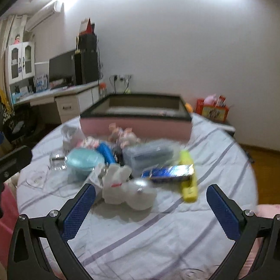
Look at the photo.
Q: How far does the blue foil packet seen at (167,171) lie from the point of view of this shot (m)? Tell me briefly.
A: About 0.192 m.
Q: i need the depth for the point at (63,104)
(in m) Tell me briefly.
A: Maybe 1.117 m.
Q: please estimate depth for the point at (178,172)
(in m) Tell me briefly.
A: It's about 0.185 m away.
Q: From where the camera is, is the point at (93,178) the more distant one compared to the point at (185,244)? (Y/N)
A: Y.
